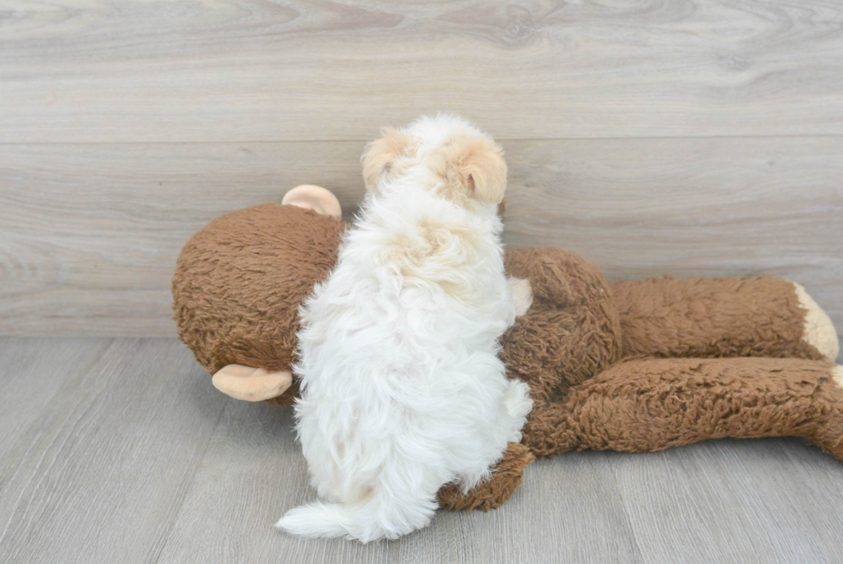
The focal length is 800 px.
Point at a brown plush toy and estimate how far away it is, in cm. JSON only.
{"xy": [550, 346], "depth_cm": 61.9}
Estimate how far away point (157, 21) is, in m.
0.659
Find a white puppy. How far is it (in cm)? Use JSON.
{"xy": [408, 339], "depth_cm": 52.7}
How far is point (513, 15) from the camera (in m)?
0.644
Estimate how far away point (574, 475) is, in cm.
60.7
